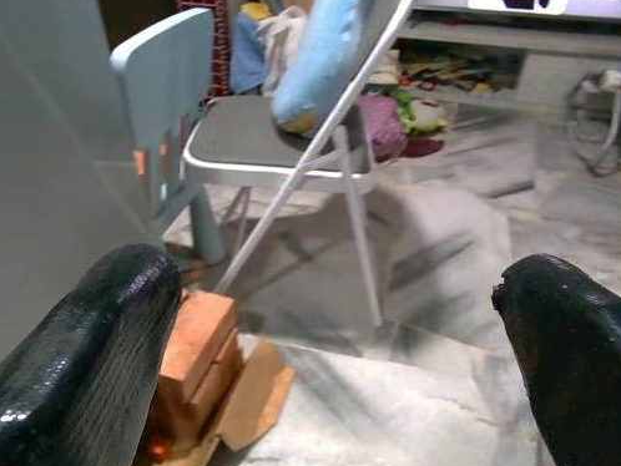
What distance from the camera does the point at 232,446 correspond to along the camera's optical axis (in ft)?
2.781

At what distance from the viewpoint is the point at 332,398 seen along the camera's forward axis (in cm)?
99.3

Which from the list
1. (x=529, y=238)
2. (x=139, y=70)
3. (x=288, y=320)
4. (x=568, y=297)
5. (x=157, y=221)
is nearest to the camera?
(x=568, y=297)

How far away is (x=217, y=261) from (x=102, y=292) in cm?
122.2

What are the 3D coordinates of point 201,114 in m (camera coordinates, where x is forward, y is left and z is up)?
(1.099, 0.240, 0.259)

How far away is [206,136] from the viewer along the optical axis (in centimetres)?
103.7

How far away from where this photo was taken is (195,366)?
826 mm

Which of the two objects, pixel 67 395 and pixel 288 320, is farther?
pixel 288 320

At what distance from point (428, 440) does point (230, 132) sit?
2.363 feet

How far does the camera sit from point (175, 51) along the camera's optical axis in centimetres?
92.5

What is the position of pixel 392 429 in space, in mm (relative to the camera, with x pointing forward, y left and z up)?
(943, -153, -372)

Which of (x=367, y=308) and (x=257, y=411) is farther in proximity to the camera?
(x=367, y=308)

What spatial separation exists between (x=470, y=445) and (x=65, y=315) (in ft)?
3.256

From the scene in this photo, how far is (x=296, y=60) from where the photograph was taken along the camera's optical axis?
1.016 meters

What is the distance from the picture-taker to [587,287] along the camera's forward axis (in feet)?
0.268

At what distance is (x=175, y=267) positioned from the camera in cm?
10.0

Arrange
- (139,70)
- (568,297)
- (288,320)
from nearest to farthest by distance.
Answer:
(568,297), (139,70), (288,320)

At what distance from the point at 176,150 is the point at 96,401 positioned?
3.252 feet

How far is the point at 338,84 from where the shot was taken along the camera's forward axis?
932 mm

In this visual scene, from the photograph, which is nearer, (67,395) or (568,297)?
(67,395)

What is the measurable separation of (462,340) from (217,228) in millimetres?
639

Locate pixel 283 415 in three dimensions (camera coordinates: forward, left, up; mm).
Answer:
(956, 53, -352)

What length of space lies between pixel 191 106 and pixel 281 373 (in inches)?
22.81
